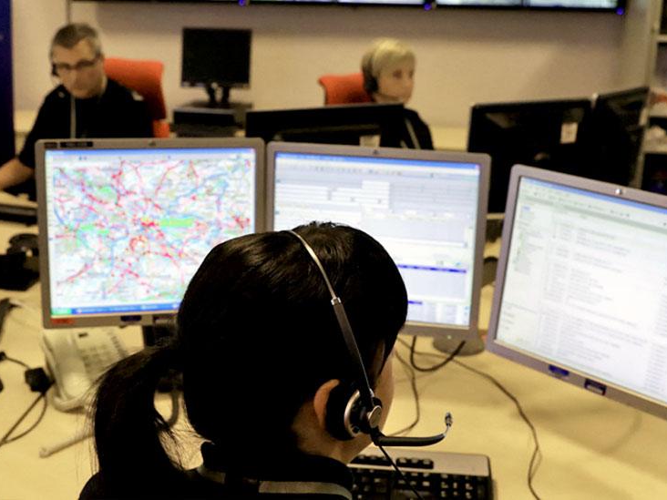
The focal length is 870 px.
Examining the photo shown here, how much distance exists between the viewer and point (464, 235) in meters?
1.61

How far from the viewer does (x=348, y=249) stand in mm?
897

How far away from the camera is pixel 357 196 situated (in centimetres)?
163

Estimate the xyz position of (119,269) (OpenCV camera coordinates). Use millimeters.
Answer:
(-400, 36, 1629)

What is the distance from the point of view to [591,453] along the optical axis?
4.87 feet

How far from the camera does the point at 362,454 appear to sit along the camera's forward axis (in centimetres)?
140

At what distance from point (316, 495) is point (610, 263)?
0.75 meters

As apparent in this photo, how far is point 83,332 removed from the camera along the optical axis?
1.79 metres

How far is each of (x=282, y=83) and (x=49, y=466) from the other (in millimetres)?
3520

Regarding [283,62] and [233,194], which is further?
[283,62]

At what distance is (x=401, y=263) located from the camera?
1652mm

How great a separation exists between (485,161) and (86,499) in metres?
0.92

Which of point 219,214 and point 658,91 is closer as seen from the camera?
point 219,214

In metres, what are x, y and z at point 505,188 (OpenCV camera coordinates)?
(0.43, -0.16, 2.21)

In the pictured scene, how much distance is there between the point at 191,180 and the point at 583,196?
2.30ft

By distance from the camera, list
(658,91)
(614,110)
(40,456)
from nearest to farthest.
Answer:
(40,456) < (614,110) < (658,91)

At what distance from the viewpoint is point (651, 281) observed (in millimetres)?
1390

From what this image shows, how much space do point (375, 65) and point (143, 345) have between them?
6.99ft

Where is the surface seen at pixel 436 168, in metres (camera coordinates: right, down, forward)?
(0.19, -0.15, 1.59)

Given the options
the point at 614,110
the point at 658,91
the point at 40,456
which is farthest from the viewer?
the point at 658,91

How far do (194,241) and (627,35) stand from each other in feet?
11.5

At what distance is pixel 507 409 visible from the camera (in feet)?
5.32

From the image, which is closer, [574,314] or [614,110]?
[574,314]
